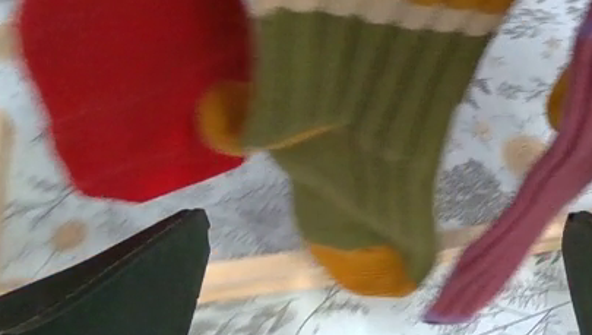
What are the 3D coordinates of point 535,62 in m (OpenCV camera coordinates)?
(0.202, -0.089, 0.504)

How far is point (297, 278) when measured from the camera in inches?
15.86

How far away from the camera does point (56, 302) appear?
0.317ft

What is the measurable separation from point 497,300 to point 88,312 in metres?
0.35

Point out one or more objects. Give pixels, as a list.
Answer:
- red sock [124, 6]
- green striped sock [373, 79]

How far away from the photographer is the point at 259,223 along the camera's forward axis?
0.42 meters

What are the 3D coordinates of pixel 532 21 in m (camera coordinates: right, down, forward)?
(0.209, -0.130, 0.527)

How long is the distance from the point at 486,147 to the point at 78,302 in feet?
1.33

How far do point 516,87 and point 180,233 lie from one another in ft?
1.36

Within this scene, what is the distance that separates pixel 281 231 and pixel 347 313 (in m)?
0.07

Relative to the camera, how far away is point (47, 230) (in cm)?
41.7

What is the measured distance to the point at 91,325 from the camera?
0.10 metres

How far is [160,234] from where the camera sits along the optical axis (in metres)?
0.13

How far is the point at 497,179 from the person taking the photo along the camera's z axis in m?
0.45

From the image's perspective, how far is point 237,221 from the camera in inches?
16.69
